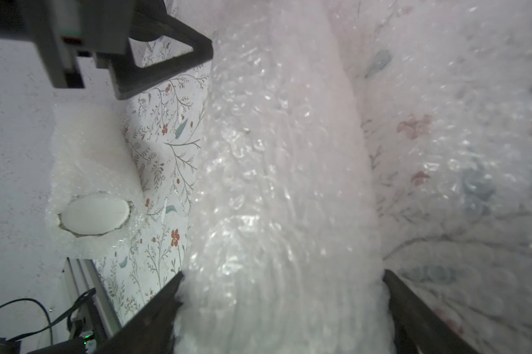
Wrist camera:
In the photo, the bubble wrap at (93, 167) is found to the left of the gripper.
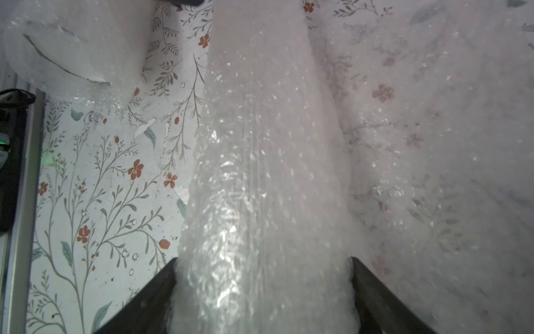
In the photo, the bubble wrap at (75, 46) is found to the left of the gripper.
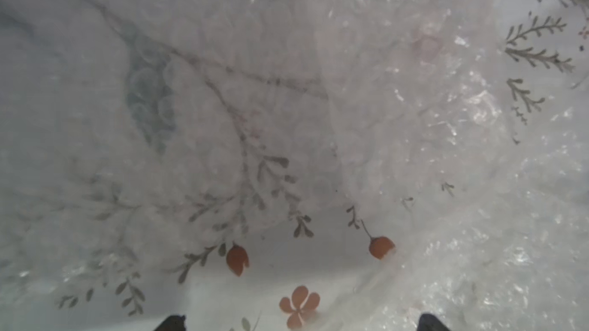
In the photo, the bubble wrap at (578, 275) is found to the right of the gripper.
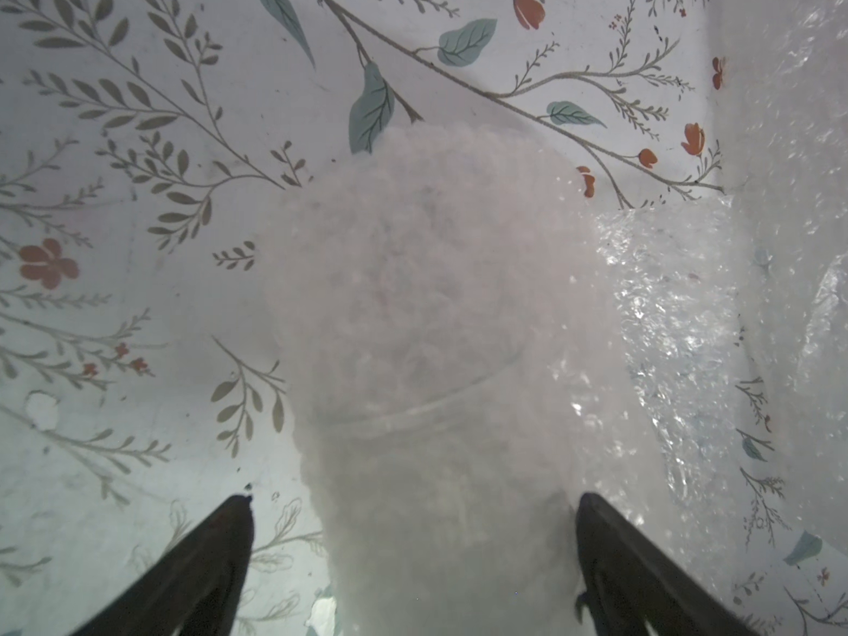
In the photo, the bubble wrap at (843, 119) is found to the right of the gripper.
